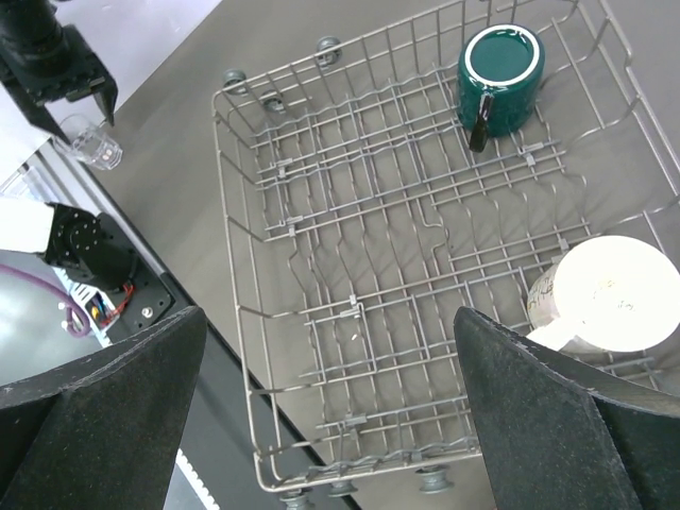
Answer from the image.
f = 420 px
> how wide would u say the dark teal mug at (502, 63) is
(a) 7.9 cm
(b) 5.1 cm
(c) 12.1 cm
a
> Which is the far one, the dark teal mug at (502, 63) or the white mug at (610, 296)?
(a) the dark teal mug
(b) the white mug
a
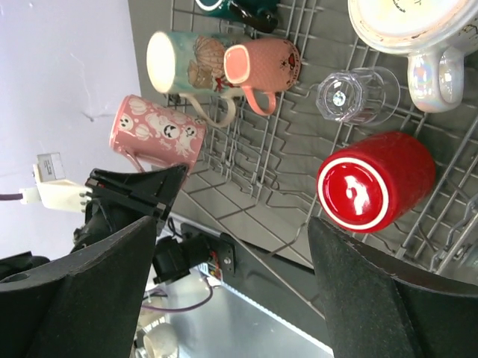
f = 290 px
> how wide would u say the cup at (372, 180) is
(a) 4.5 cm
(b) 2.7 cm
(c) 12.5 cm
(d) 7.5 cm
d
> Which is the far one, the cup at (372, 180) or the dark teal mug at (256, 14)?
(a) the cup
(b) the dark teal mug
b
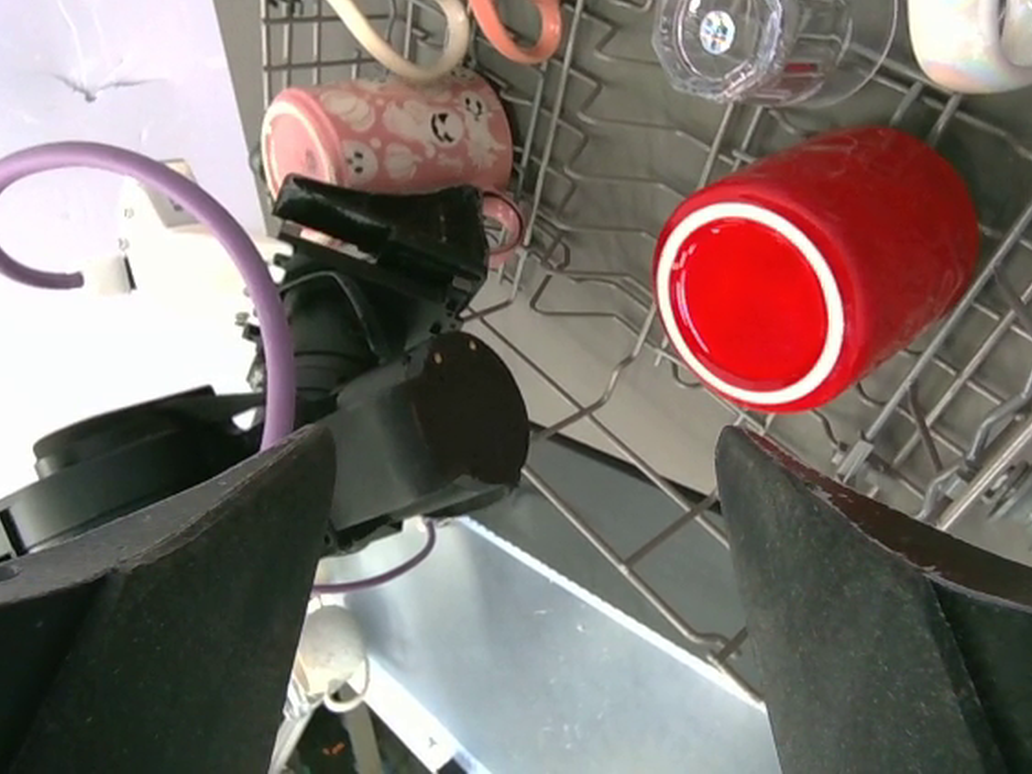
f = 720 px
> Which is the far one, the cup at (801, 268) or the pink mug at (382, 136)?
(a) the cup
(b) the pink mug
b
